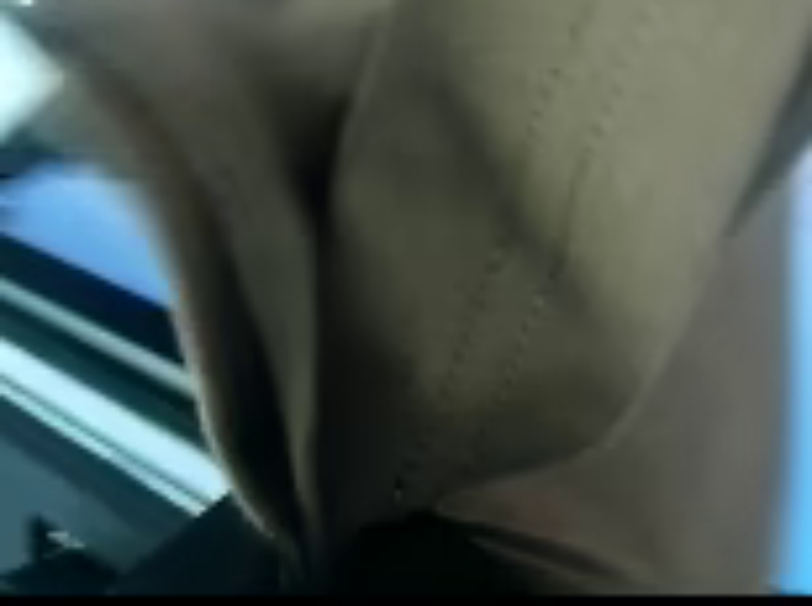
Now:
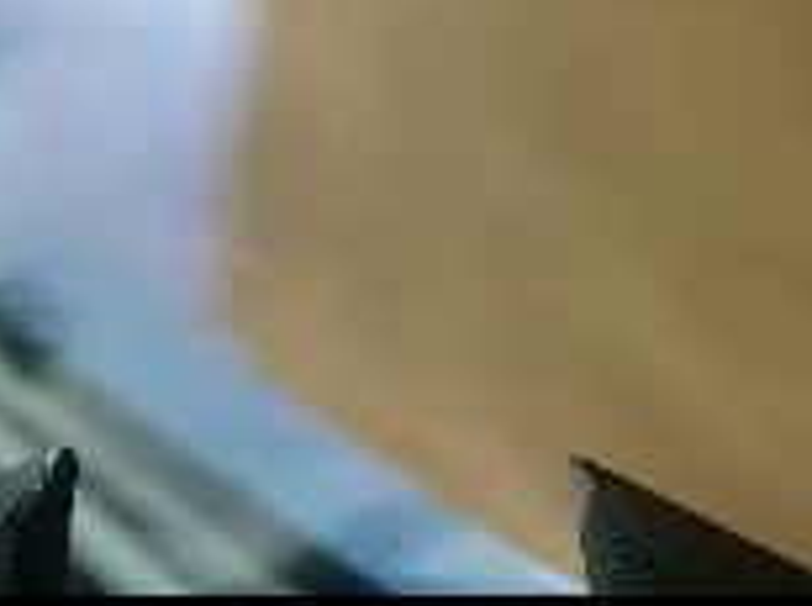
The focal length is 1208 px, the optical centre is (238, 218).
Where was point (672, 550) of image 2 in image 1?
on the gripper
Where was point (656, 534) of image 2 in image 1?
on the gripper
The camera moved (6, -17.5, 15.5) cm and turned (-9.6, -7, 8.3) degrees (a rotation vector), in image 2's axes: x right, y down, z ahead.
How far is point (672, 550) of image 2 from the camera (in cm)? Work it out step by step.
Match in image 1: it moves with the camera, so can't triangulate
Depth by eye ≈ 15.3 cm
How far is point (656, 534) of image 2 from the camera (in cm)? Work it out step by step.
Match in image 1: it moves with the camera, so can't triangulate
Depth by eye ≈ 15.8 cm
